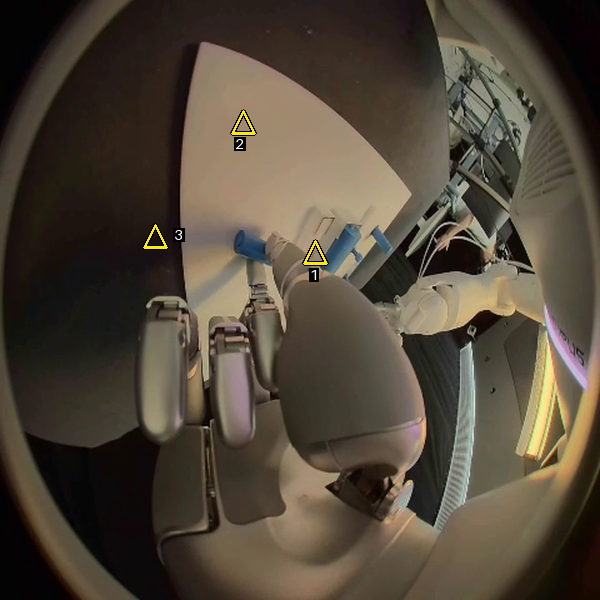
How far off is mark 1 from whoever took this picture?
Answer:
18.4 cm
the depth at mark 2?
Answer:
6.5 cm
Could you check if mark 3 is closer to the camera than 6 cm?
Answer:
No
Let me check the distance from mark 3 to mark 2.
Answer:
7.1 cm
